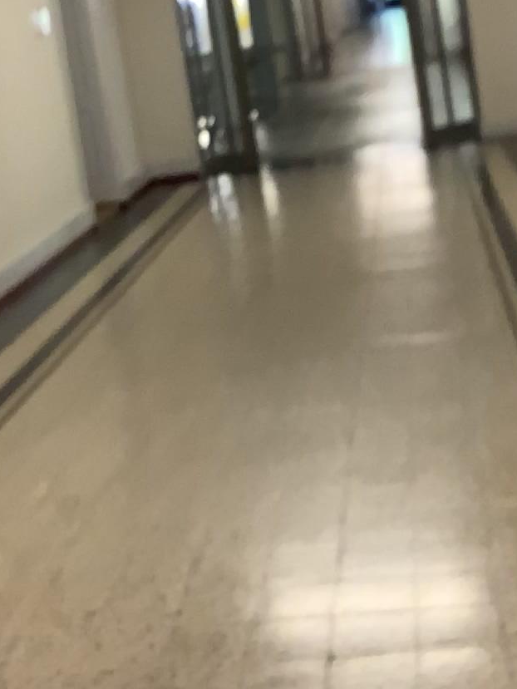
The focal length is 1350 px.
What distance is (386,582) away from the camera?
11.5ft

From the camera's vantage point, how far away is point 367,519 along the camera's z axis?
3920 millimetres

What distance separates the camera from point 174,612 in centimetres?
351

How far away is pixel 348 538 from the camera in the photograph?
3810mm

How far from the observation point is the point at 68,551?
4012 millimetres
